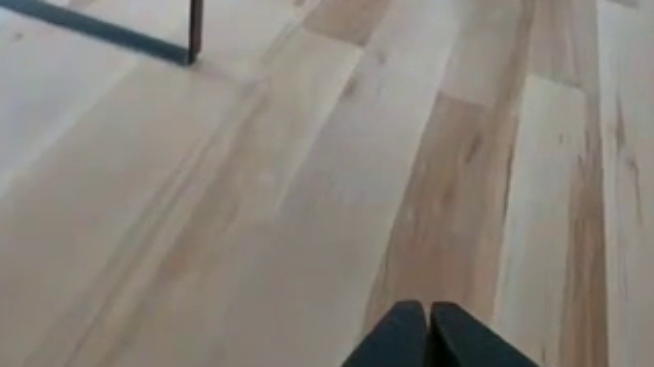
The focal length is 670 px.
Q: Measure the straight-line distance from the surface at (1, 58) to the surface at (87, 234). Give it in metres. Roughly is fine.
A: Looks like 0.11 metres.
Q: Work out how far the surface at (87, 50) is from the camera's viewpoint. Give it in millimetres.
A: Approximately 315 millimetres.
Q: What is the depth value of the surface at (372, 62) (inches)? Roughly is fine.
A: I'd say 14 inches.
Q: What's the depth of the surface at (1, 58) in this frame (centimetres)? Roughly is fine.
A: Roughly 30 centimetres from the viewpoint.
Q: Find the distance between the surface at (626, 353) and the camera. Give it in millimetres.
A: The surface at (626, 353) sits about 229 millimetres away.
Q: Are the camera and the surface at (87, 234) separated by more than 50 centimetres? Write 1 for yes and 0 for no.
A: 0
